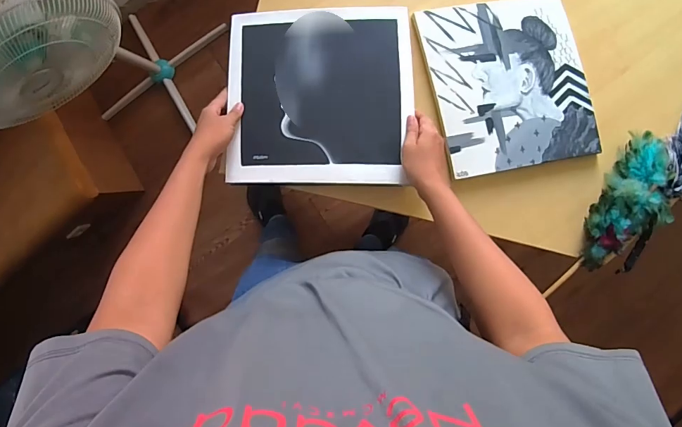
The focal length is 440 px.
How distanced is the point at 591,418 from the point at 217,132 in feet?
1.82

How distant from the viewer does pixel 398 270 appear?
0.57 metres

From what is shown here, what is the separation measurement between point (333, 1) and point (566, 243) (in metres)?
0.60

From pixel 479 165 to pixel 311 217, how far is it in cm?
77.7

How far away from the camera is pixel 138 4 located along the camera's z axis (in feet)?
4.53

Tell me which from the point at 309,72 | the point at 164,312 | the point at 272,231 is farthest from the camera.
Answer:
the point at 272,231

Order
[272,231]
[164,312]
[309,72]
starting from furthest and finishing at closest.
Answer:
1. [272,231]
2. [309,72]
3. [164,312]

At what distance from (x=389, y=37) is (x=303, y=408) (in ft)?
1.92

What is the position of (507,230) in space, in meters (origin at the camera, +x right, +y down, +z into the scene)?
(0.293, 0.029, 0.722)

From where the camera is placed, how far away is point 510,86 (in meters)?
0.69

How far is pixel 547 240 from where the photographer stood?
716 millimetres

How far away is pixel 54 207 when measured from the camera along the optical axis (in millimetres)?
1077

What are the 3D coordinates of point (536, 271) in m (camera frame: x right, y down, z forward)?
(0.757, 0.216, 1.539)

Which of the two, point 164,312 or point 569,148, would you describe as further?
point 569,148

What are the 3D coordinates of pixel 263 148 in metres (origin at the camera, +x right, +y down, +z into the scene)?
(-0.120, -0.102, 0.668)

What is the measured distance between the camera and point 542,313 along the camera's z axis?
423 mm

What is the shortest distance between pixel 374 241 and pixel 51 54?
1.08 metres

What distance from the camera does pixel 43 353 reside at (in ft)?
0.94

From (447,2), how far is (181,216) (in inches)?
23.29

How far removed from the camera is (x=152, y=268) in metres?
0.42

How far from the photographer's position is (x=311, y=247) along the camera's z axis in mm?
1362

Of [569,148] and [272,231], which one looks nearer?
[569,148]
